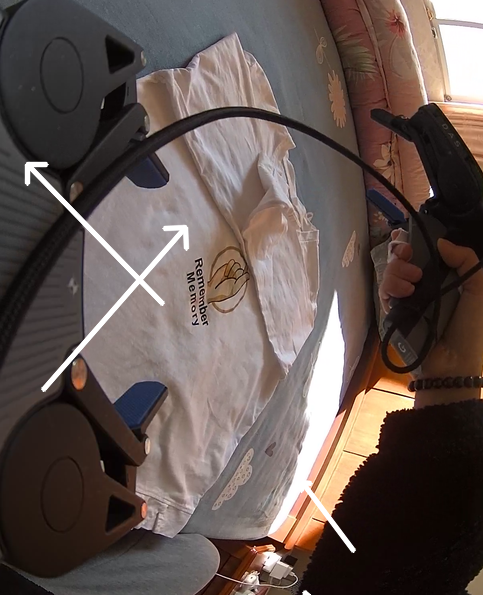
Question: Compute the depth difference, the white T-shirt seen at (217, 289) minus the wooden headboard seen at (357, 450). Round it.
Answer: -52cm.

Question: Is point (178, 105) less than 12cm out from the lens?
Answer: No.

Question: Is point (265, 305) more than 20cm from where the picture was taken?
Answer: Yes.

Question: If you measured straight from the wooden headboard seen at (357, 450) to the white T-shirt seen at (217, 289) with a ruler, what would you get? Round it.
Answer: 85cm.

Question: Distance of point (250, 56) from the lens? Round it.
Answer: 29cm.

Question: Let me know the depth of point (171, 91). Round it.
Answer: 21cm.

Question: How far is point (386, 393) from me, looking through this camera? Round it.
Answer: 96cm.

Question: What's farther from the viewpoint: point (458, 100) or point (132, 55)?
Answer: Point (458, 100).

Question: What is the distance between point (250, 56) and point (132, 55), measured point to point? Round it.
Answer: 32cm.

